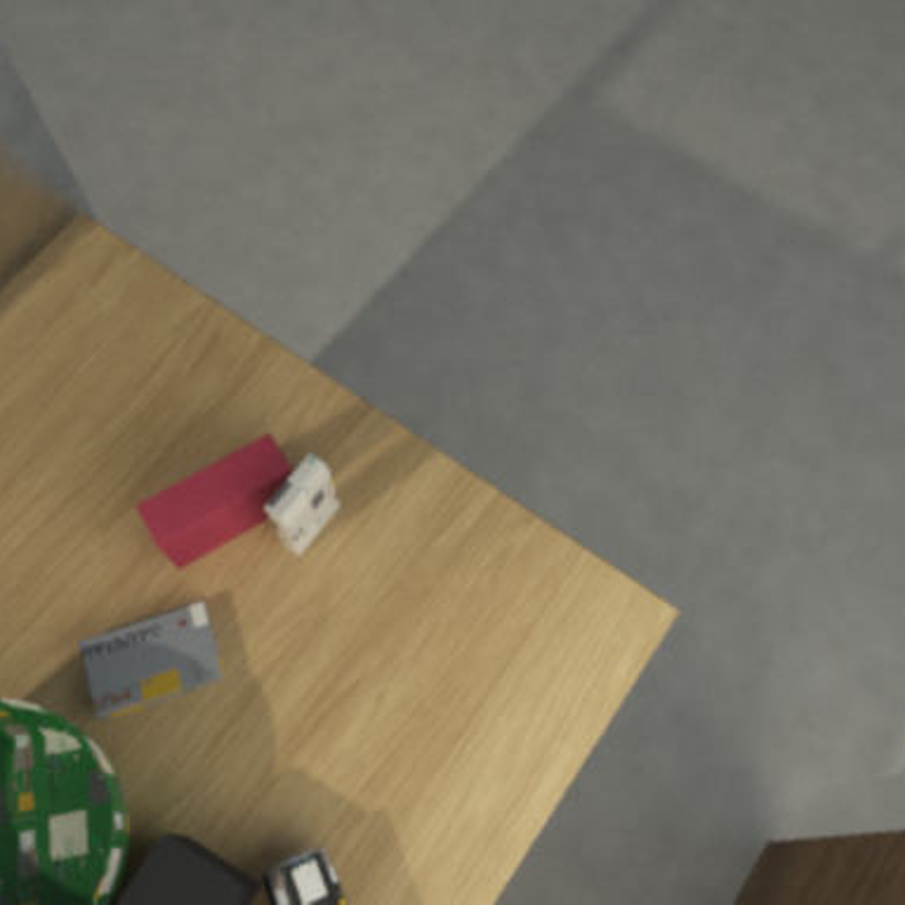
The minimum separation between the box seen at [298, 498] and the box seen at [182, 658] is 0.084 meters.
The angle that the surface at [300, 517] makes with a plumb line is 0°.
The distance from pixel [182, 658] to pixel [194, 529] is 0.110 meters.
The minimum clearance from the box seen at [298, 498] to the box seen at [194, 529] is 0.013 meters.
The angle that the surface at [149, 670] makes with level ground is 0°.
